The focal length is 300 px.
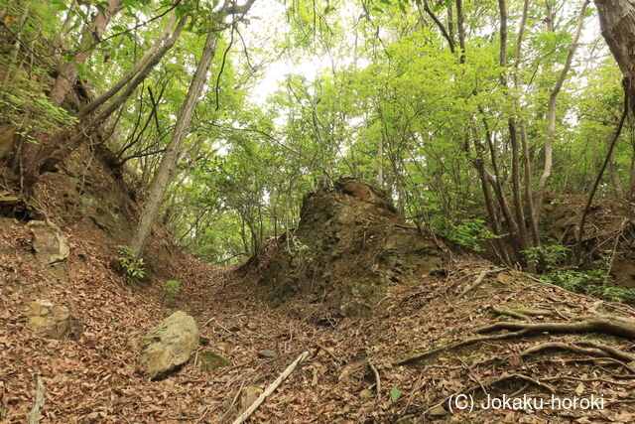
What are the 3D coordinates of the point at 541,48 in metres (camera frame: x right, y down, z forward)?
(7.12, -5.21, 9.48)

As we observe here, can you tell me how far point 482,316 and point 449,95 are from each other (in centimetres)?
487

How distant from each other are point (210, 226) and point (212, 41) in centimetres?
1371

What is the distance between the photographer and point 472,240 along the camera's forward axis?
333 inches

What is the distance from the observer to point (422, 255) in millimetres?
7254

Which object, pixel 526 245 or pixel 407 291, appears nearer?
pixel 407 291

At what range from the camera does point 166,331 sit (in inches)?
212

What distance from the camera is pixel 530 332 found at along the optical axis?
145 inches

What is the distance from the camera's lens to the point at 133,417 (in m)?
3.86

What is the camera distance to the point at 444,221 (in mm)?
8289

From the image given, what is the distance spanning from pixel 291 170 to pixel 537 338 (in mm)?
8545

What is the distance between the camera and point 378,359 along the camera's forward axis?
450 centimetres

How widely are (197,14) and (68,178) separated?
26.3 ft

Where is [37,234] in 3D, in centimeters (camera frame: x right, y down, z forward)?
(-529, 43, 562)

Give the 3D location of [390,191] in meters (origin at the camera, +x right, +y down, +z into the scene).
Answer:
(3.04, -0.87, 12.41)

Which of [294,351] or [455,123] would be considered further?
[455,123]

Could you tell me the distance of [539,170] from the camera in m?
13.0

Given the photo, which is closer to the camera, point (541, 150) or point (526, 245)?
point (526, 245)

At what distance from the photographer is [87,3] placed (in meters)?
2.11

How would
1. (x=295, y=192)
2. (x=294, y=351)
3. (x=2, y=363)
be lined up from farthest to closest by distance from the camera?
(x=295, y=192)
(x=294, y=351)
(x=2, y=363)

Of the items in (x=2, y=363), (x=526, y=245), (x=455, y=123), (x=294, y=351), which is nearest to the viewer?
(x=2, y=363)

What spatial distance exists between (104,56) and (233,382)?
8802mm

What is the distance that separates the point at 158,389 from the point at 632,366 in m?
5.77
